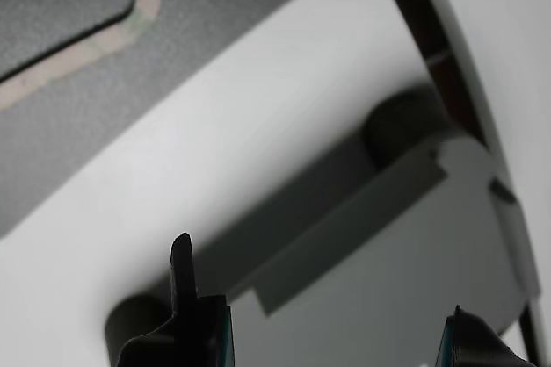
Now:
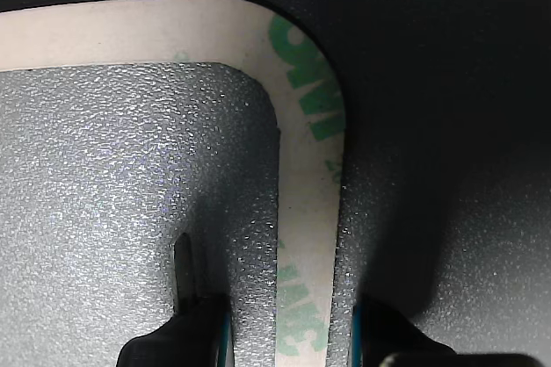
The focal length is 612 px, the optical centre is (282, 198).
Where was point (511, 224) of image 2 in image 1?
out of view
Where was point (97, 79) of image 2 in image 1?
out of view
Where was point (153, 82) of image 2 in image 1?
out of view
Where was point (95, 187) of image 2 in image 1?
out of view
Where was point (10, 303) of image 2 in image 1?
out of view
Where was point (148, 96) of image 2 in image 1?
out of view
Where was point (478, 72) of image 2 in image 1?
out of view
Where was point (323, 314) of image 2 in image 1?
out of view
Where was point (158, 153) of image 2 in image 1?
out of view
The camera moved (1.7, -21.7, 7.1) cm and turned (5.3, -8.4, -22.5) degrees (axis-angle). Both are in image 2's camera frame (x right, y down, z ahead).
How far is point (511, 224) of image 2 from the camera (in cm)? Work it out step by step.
Match in image 1: out of view, so can't triangulate
Depth ≈ 11.1 cm
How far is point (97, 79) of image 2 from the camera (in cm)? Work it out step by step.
Match in image 1: out of view, so can't triangulate
Depth ≈ 9.8 cm
